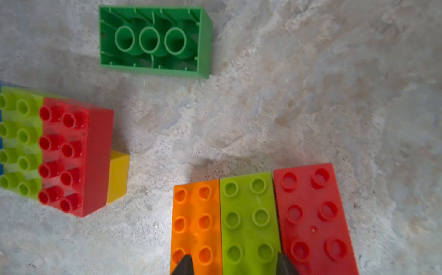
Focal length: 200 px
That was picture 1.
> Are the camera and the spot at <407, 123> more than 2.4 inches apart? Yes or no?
Yes.
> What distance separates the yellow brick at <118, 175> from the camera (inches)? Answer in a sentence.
I'd say 6.1 inches.
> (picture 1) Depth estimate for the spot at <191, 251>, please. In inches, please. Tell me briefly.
4.3 inches.
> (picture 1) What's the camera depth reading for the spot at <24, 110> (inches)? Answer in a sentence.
It's 5.2 inches away.
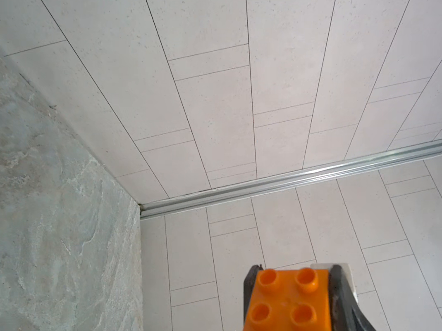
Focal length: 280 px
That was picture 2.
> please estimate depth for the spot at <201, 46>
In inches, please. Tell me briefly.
Somewhere near 17.4 inches.
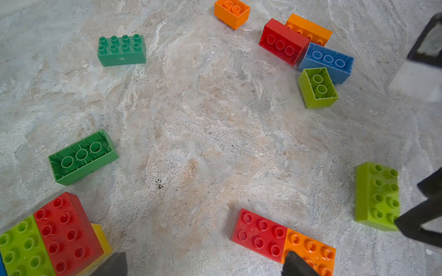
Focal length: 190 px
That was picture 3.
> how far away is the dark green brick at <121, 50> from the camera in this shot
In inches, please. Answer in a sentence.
That's 10.4 inches.
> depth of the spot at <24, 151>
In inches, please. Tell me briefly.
8.4 inches or so.
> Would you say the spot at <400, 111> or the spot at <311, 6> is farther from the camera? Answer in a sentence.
The spot at <311, 6> sits farther back.
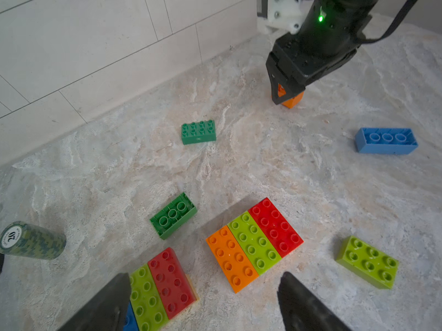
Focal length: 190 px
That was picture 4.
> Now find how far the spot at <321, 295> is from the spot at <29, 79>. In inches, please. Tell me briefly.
~22.6 inches
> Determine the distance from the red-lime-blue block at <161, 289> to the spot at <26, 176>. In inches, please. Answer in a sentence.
They're about 14.9 inches apart.
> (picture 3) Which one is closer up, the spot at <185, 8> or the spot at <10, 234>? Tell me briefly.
The spot at <10, 234>.
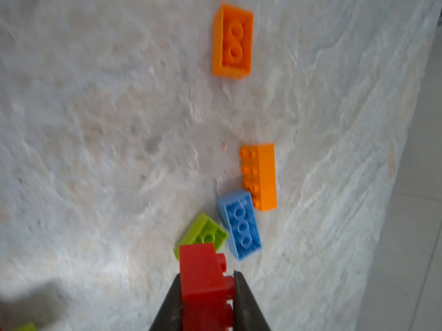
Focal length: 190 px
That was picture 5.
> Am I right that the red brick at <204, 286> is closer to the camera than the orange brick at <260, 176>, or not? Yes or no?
Yes.
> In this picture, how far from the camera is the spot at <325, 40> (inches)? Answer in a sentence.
It's about 10.1 inches away.
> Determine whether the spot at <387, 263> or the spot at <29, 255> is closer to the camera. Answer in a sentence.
The spot at <29, 255> is nearer.
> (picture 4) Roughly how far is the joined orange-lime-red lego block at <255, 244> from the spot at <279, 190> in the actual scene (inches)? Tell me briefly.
Looks like 3.9 inches.
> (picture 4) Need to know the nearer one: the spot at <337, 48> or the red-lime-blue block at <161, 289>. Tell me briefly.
The red-lime-blue block at <161, 289>, it seems.
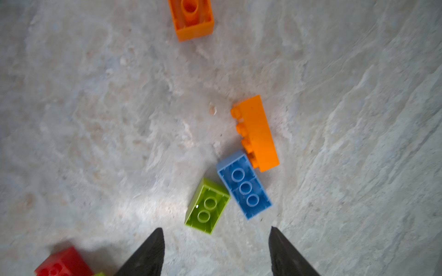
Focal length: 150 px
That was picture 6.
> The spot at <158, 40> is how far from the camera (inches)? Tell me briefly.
5.8 inches or so.
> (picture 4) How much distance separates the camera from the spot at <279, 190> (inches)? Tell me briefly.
Approximately 11.3 inches.
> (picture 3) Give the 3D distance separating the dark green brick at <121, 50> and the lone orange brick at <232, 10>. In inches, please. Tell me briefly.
Around 7.0 inches.
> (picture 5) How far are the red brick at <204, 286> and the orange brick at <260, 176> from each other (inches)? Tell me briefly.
Around 5.0 inches, point to point.
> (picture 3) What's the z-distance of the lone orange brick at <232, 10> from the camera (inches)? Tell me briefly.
About 12.2 inches.
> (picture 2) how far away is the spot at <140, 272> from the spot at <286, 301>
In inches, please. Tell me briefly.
Estimated: 23.5 inches.
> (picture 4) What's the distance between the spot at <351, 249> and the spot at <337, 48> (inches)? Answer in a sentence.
The distance is about 8.8 inches.
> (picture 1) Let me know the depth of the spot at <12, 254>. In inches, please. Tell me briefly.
Estimated at 8.4 inches.
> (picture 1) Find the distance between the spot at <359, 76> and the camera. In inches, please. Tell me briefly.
Close to 4.6 inches.
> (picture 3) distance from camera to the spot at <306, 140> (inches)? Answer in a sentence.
It's roughly 9.8 inches from the lens.
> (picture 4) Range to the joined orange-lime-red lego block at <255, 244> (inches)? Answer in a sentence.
I'd estimate 8.5 inches.
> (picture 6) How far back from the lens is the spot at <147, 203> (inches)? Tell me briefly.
Roughly 7.2 inches.
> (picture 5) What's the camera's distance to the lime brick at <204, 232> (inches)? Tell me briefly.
7.0 inches from the camera.
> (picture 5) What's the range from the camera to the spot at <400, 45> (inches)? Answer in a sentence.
That's 12.8 inches.
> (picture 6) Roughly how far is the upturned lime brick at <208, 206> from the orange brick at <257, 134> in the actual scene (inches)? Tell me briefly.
Estimated: 3.5 inches.
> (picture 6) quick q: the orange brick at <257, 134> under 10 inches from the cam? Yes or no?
Yes.
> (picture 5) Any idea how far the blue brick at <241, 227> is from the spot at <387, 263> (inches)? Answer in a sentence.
They're about 12.2 inches apart.
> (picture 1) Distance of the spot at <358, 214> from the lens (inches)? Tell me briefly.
4.9 inches or so.
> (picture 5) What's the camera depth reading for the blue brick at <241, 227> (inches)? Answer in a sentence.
The camera is 7.8 inches from the blue brick at <241, 227>.
